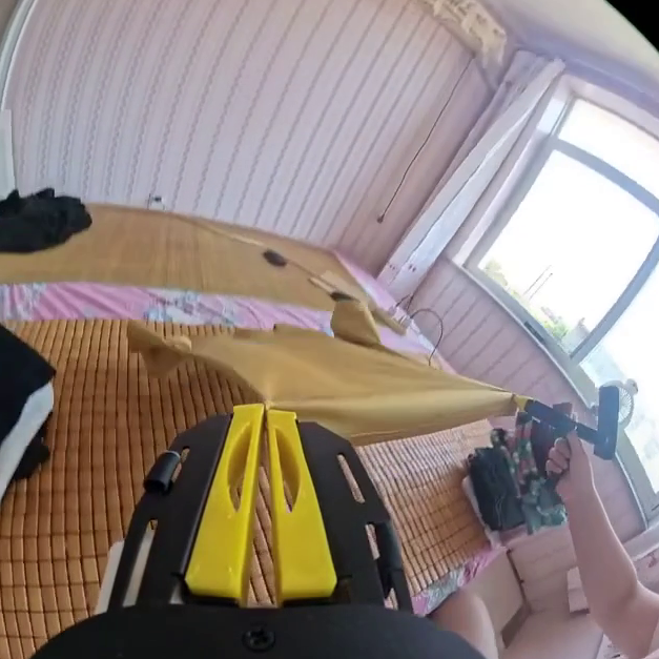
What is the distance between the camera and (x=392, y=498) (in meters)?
0.83

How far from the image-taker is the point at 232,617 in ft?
0.11

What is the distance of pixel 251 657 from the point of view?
2.8 centimetres

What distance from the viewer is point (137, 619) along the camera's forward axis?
2.8 cm

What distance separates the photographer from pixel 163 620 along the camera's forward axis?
0.099 ft

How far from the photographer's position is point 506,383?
80.68 inches

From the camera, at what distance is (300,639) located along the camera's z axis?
0.03 meters
